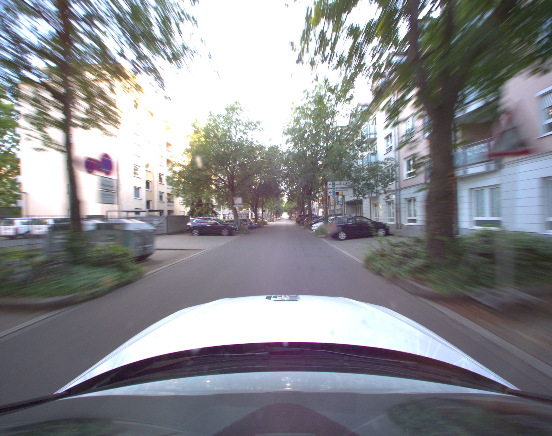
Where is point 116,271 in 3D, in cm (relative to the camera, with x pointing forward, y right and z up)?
(516, -407, -136)

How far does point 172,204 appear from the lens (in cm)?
3509

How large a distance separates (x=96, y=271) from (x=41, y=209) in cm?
2997

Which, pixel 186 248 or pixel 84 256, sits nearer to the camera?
pixel 84 256

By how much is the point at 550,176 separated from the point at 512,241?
17.6ft

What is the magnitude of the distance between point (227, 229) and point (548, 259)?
697 inches

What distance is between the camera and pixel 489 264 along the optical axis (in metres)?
3.98

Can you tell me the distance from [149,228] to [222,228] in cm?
1061

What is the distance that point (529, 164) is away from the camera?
7.73 metres

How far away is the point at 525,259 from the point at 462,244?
1.42 meters

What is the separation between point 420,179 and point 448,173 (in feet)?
39.1

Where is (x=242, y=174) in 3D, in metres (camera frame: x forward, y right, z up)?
(22.96, -4.12, 4.70)

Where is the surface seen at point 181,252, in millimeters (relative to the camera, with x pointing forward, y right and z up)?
(10214, -4836, -1761)

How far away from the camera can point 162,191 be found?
32.2 m

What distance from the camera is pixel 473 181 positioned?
396 inches

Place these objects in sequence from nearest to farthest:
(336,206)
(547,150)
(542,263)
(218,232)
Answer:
1. (542,263)
2. (547,150)
3. (218,232)
4. (336,206)

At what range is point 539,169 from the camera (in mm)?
7418

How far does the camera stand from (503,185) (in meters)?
8.69

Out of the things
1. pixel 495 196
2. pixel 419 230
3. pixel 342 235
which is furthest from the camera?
pixel 419 230

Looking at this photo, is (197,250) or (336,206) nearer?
(197,250)

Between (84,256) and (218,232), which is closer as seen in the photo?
(84,256)

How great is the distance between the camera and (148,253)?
8.19m

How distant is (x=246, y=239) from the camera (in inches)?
598
